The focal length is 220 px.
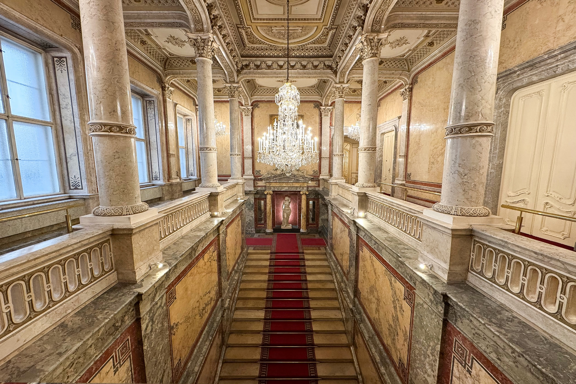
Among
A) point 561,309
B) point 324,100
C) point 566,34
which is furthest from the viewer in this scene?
point 324,100

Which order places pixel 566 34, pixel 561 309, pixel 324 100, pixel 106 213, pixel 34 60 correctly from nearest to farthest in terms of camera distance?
pixel 561 309 < pixel 106 213 < pixel 566 34 < pixel 34 60 < pixel 324 100

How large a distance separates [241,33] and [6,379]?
7132 mm

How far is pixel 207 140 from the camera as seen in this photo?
464 cm

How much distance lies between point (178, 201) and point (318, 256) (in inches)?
228

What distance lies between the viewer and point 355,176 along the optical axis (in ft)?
50.0

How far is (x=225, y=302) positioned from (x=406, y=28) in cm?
722

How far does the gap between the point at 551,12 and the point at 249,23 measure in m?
5.75

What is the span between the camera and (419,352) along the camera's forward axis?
237cm

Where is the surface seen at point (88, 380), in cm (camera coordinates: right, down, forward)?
(-135, 127, 148)

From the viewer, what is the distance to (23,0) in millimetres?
3355

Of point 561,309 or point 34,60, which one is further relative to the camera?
point 34,60

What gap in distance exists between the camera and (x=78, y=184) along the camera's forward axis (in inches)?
176

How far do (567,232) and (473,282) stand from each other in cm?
304

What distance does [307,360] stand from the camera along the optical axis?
4.48 metres

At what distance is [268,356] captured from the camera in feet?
15.0

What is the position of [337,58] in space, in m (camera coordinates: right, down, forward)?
(1.53, -4.10, 6.75)

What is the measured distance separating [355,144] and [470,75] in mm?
13658

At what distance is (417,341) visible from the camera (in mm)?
2406

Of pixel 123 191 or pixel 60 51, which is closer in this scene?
pixel 123 191

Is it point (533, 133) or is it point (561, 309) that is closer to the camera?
point (561, 309)

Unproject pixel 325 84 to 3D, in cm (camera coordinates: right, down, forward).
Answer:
(164, -463, 942)

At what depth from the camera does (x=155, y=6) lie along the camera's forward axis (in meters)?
4.38
